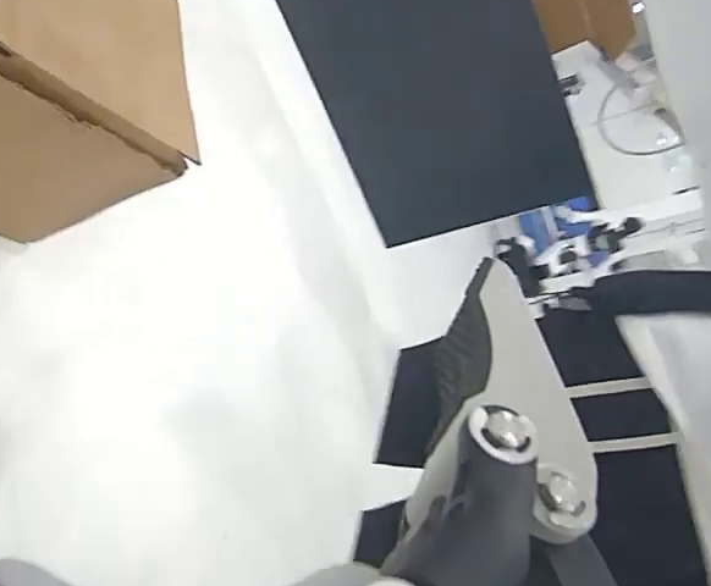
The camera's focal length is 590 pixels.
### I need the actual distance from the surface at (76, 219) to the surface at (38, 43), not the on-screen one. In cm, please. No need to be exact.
8 cm

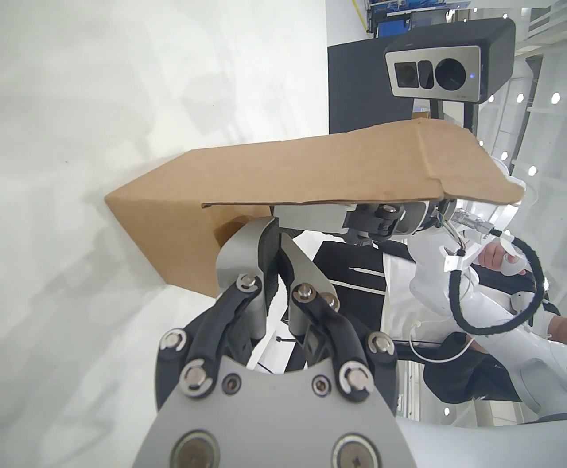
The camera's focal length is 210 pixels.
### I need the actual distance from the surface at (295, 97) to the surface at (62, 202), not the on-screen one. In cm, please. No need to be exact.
34 cm

